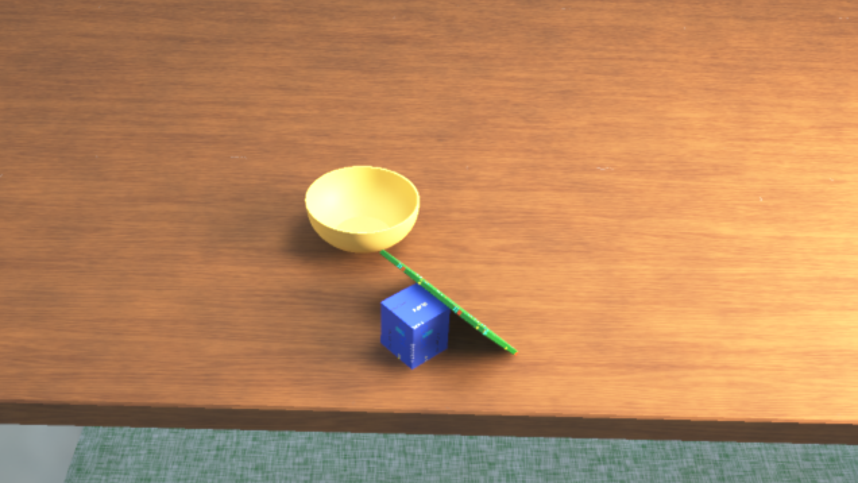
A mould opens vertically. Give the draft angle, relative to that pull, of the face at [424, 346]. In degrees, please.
0

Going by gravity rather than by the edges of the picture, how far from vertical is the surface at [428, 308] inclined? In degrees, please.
90

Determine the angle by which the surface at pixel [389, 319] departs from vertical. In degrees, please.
1

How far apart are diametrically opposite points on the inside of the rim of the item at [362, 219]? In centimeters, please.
10

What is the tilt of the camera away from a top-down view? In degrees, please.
52

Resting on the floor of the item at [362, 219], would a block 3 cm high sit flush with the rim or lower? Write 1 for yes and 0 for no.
1

